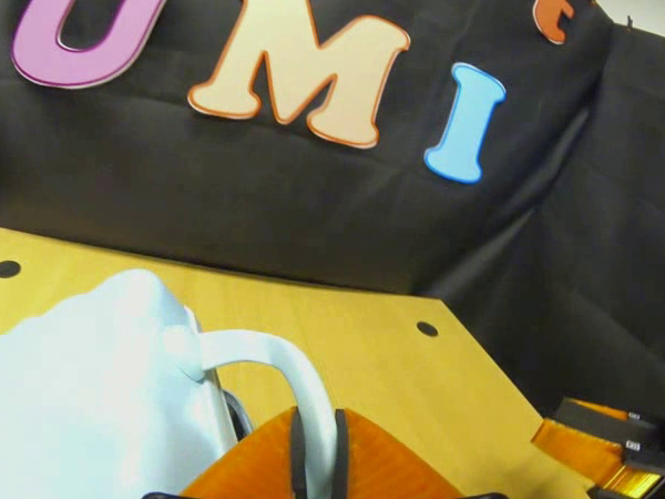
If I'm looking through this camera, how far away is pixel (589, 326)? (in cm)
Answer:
Looks like 73.0 centimeters.
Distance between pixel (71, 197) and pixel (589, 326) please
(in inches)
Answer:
The distance is about 47.3 inches.
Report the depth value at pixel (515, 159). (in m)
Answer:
It's 0.737 meters away.
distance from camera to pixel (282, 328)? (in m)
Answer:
Maybe 0.580 meters.
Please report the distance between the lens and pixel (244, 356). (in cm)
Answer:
15.7 centimeters from the camera.
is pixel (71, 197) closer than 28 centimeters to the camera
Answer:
no
